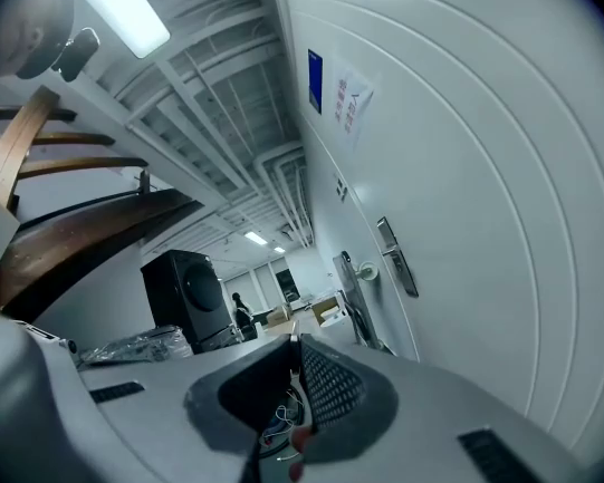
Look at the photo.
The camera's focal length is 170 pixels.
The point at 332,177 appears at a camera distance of 1.115 m.
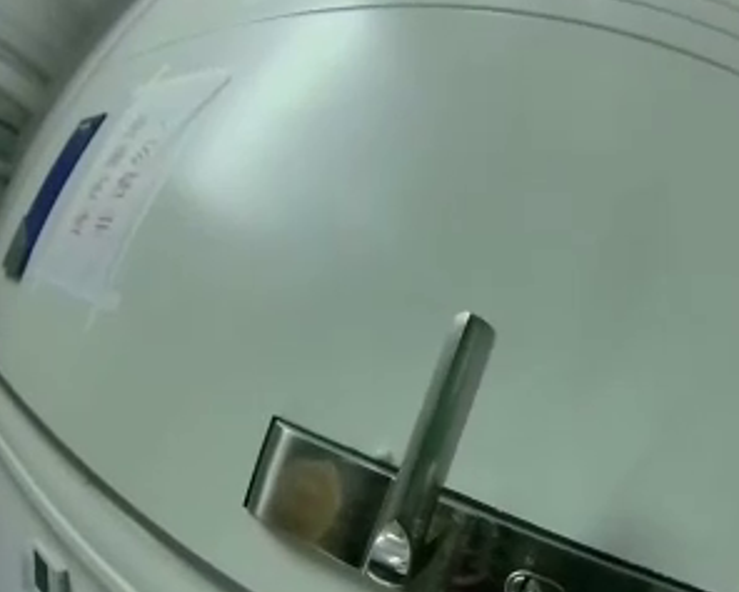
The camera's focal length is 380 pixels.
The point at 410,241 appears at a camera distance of 0.274 m.
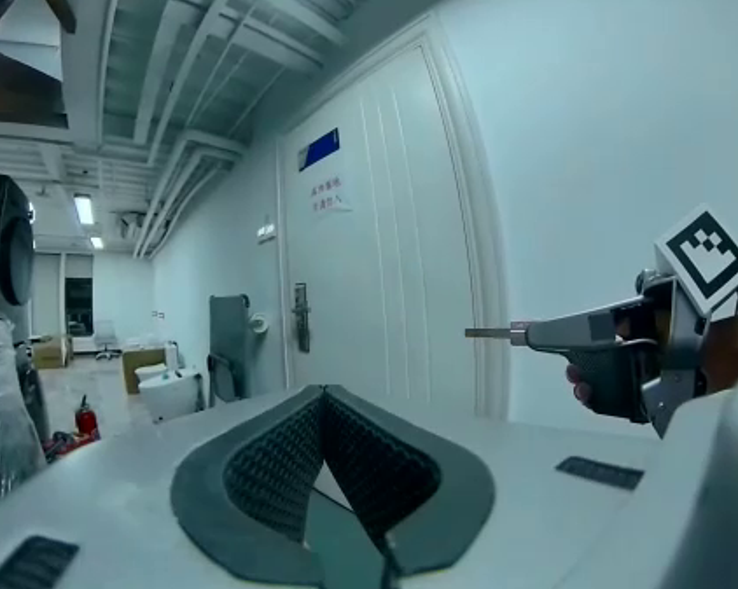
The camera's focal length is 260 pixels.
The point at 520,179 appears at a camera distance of 0.642 m.
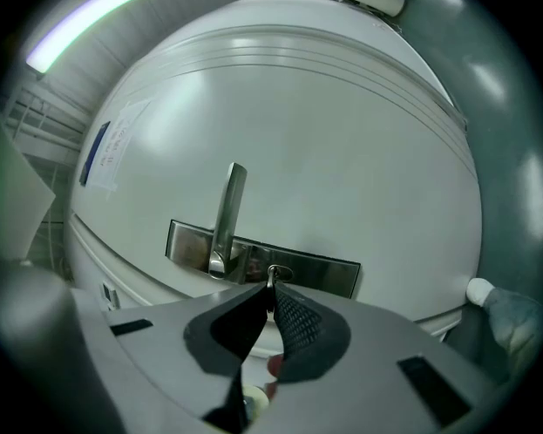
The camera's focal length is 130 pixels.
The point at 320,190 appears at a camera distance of 0.198 m.
